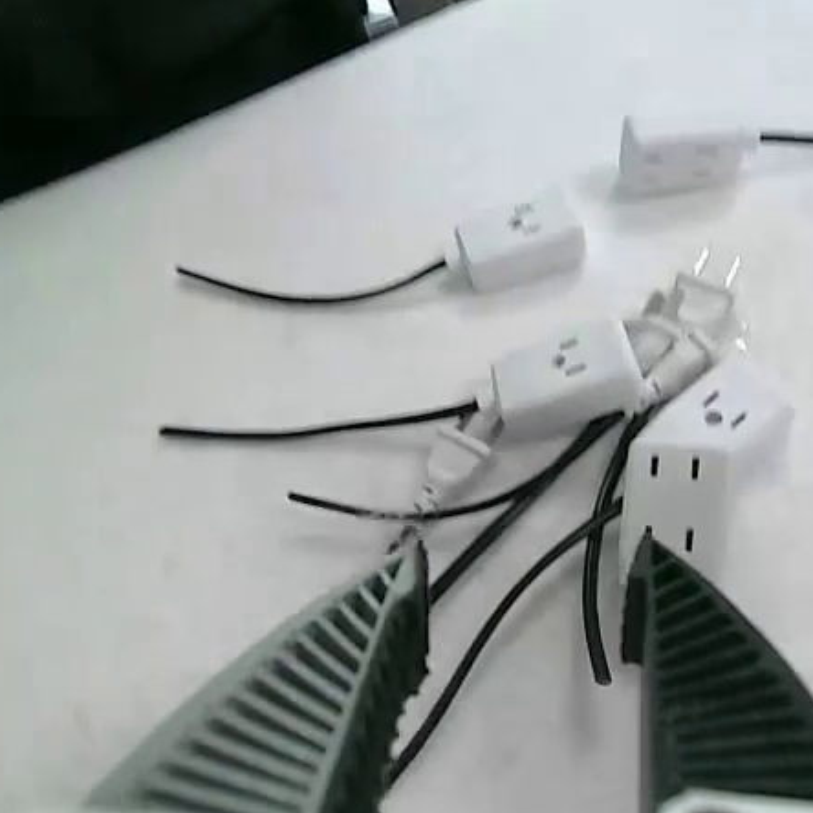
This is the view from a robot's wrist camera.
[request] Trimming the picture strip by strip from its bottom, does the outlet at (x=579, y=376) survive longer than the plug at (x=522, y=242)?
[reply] no
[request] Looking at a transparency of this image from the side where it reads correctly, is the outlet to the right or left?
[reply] right
